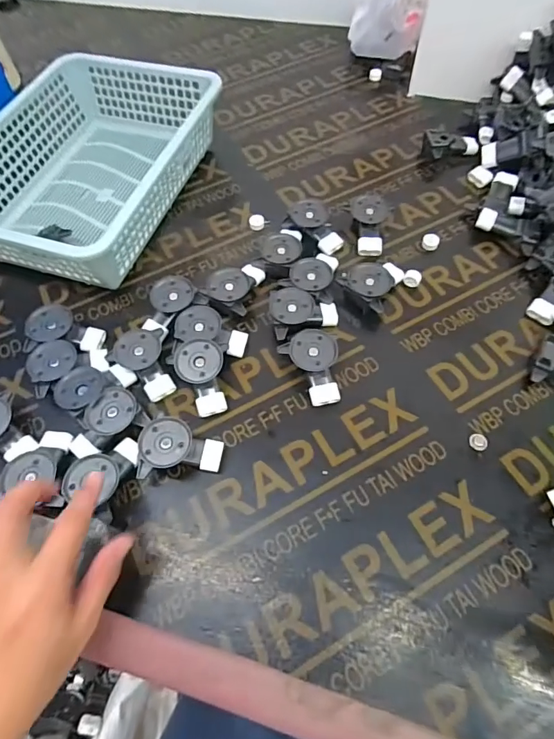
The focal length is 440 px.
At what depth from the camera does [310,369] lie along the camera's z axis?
1.283ft

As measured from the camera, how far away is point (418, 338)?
0.43m

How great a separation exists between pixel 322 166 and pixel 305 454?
1.253 feet

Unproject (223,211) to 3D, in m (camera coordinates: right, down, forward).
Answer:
(-0.064, -0.190, 0.526)

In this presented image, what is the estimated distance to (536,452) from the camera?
368 millimetres

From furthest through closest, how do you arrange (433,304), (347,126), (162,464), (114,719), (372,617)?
(347,126) → (114,719) → (433,304) → (162,464) → (372,617)

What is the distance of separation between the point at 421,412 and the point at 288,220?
255mm

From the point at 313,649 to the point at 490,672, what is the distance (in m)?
0.12

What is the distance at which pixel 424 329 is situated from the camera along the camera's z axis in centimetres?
43.6

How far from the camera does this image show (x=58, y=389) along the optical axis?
38.4 cm

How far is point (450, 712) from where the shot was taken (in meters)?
0.29

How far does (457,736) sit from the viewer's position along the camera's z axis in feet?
0.93

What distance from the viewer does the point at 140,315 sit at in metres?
0.46

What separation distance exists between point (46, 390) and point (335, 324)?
277mm

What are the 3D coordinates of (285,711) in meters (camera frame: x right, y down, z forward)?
(0.005, 0.221, 0.283)

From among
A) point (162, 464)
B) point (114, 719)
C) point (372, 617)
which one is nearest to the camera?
point (372, 617)

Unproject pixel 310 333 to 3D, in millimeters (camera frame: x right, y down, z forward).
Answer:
(31, -34, 408)

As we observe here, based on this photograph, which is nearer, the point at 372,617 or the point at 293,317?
the point at 372,617

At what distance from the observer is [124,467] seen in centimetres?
36.4

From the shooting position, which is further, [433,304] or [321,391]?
[433,304]

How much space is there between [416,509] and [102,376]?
11.51 inches

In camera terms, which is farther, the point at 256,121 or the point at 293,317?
the point at 256,121

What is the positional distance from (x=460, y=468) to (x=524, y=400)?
0.299 ft
